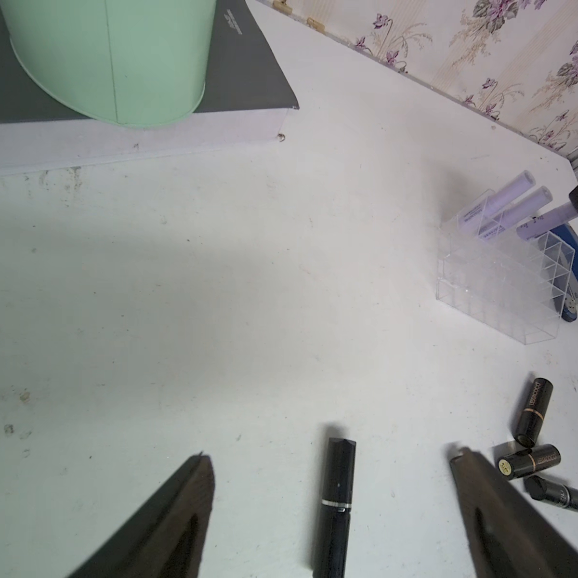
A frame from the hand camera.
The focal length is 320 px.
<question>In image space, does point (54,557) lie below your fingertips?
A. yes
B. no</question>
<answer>A</answer>
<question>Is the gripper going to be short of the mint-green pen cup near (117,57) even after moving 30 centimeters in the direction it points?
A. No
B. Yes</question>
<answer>A</answer>
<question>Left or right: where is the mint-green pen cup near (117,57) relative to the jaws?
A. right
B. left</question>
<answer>B</answer>
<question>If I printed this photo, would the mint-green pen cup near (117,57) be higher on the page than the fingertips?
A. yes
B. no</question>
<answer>A</answer>
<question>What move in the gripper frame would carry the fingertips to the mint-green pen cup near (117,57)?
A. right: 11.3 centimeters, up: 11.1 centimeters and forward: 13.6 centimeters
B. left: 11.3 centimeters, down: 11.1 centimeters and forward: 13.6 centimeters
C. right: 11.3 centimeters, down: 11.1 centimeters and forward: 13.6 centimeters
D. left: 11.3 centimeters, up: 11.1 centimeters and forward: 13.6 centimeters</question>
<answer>D</answer>
